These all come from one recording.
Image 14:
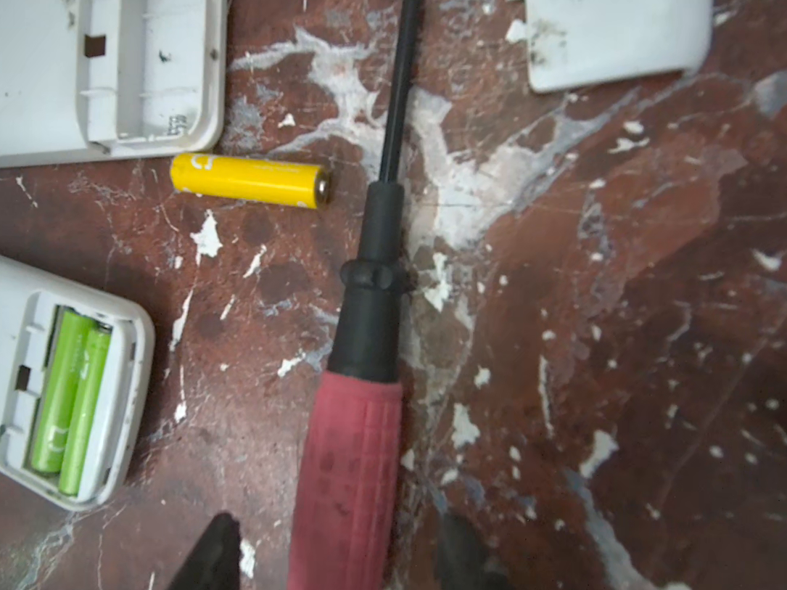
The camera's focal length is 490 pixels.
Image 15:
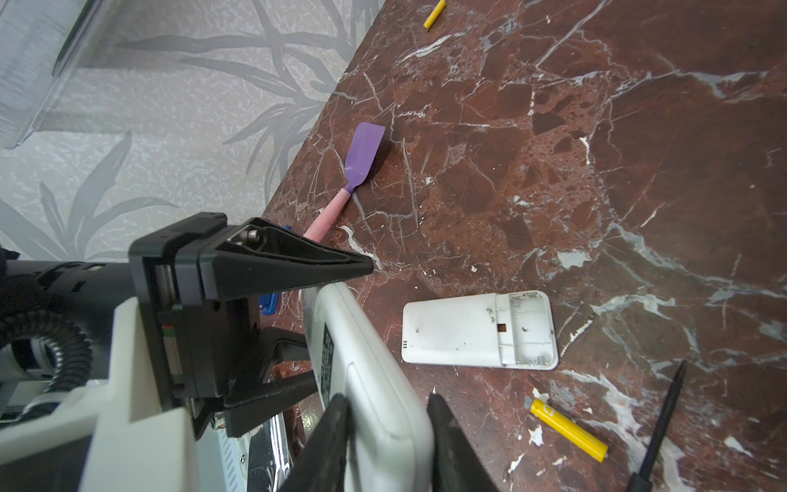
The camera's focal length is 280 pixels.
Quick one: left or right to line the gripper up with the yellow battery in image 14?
left
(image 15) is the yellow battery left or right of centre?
right
